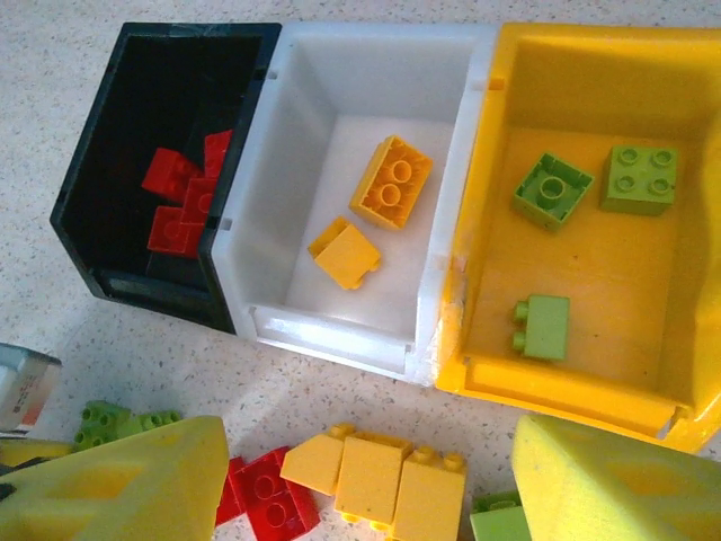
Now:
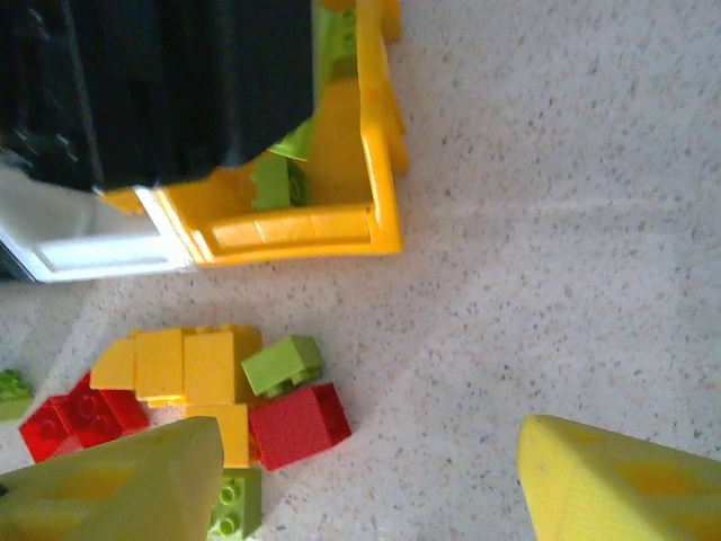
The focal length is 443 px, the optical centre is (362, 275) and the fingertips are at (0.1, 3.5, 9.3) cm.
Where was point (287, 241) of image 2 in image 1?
[556, 401]
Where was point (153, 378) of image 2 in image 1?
[359, 494]
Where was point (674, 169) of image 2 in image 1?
out of view
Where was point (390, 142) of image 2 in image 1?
out of view
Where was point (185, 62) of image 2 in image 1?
out of view
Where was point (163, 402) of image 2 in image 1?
[361, 521]
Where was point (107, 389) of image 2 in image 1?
[299, 484]
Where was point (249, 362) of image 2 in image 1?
[480, 520]
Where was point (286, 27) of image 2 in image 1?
out of view
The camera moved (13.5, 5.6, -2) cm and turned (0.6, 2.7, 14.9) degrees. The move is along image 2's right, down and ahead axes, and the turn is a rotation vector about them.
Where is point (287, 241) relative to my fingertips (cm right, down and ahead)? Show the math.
In image 1: (556, 401)
Lens distortion: small
Without the rotation = (556, 401) rotated by (-0.6, -2.7, -14.9) degrees = (558, 353)
Disparity in x = 558 - 287 = 271 px
Pixels from centre = 558 - 362 = 196 px
Depth = (focal length * move right - pixels from centre * move ahead) / disparity = (443 * 13.5 - 196 * (-2)) / 271 = (5980.5 - (-392)) / 271 = 6372.5 / 271 = 23.5 cm
Right of the camera = (x - centre x) * depth / focal length = (287 - 362) * 23.5 / 443 = -4.0 cm
Down from the camera = (y - centre y) * depth / focal length = (241 - 275) * 23.5 / 443 = -1.8 cm
From the fingertips = (right, down, depth) - fingertips = (-4.0, -1.8, 23.5) - (0.1, 3.5, 9.3) = (-4.1, -5.3, 14.2) cm
Between the fingers? no
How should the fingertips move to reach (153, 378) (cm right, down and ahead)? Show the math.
In image 1: (359, 494)
Lens distortion: small
Without the rotation = (359, 494) rotated by (-0.6, -2.7, -14.9) degrees = (396, 495)
Disparity in x = 396 - 153 = 243 px
Pixels from centre = 396 - 362 = 34 px
Depth = (focal length * move right - pixels from centre * move ahead) / disparity = (443 * 13.5 - 34 * (-2)) / 243 = (5980.5 - (-68)) / 243 = 6048.5 / 243 = 24.9 cm
Right of the camera = (x - centre x) * depth / focal length = (153 - 362) * 24.9 / 443 = -11.7 cm
Down from the camera = (y - centre y) * depth / focal length = (378 - 275) * 24.9 / 443 = 5.8 cm
From the fingertips = (right, down, depth) - fingertips = (-11.7, 5.8, 24.9) - (0.1, 3.5, 9.3) = (-11.8, 2.3, 15.6) cm
Between the fingers? no
